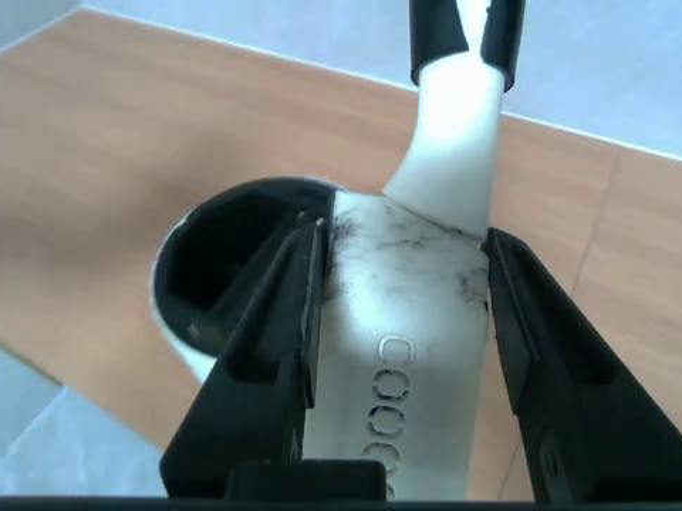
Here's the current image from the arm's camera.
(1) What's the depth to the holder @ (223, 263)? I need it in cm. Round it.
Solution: Looks like 32 cm.
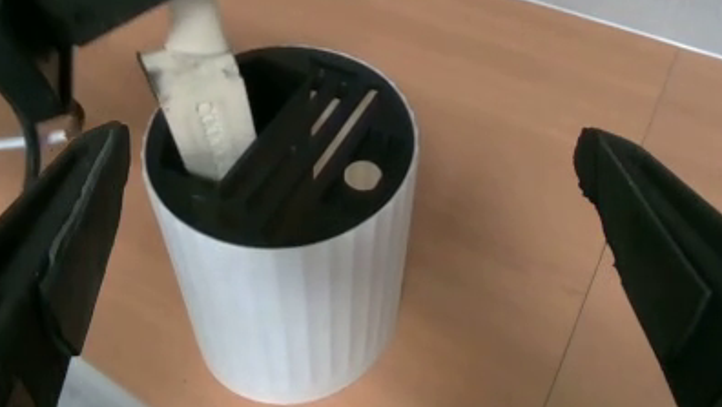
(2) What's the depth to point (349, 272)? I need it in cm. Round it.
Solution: Looks like 30 cm.
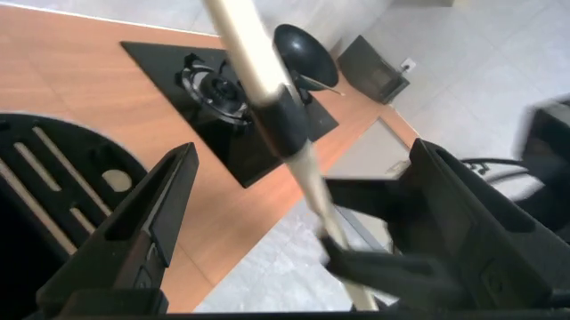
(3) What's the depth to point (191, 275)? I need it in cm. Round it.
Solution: Looks like 42 cm.
